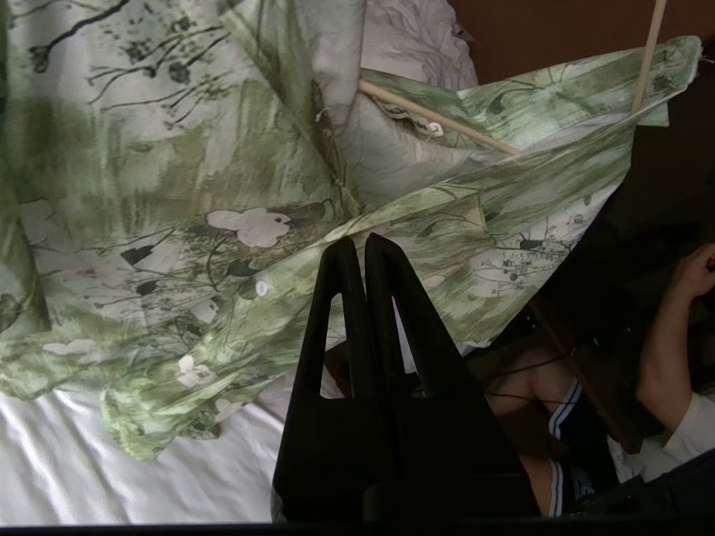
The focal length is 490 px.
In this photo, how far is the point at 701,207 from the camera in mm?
3731

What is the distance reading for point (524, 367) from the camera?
154.0cm

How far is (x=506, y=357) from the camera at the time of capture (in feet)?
5.217

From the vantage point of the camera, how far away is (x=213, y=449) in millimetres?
675

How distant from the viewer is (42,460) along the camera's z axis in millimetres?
538

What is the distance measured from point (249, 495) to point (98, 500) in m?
0.208

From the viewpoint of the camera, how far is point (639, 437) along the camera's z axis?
3.792ft

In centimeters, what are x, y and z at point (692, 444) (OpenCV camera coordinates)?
(72.2, 38.3, 108.3)

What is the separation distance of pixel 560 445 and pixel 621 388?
0.367 m

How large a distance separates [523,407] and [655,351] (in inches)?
19.26

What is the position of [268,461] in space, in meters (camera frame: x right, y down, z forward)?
(-0.137, 0.296, 0.717)

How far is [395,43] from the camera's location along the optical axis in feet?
4.349

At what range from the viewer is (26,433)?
1.773 ft

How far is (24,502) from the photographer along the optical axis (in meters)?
0.508

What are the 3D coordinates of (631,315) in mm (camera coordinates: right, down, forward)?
(794, 138, 1453)
